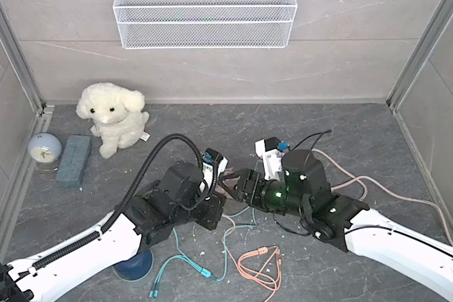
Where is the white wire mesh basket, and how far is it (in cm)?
(171, 20), 95.6 cm
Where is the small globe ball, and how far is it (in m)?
(44, 148), 1.022 m
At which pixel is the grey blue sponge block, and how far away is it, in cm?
(76, 152), 106.7 cm
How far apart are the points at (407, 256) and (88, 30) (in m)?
0.936
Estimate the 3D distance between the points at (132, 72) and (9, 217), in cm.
54.4
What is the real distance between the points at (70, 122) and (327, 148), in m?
0.801
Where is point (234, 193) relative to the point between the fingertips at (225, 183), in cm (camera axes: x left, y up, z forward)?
-1.1, -1.0, -7.7
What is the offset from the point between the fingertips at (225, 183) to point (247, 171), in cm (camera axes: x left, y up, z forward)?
-3.5, 3.4, -8.2
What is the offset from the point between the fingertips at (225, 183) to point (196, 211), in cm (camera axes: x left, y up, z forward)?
6.3, -3.8, -11.1
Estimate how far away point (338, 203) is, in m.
0.625
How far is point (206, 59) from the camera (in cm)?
114.3
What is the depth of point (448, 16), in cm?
99.7
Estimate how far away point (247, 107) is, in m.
1.223
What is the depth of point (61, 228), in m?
0.957
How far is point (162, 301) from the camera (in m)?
0.842
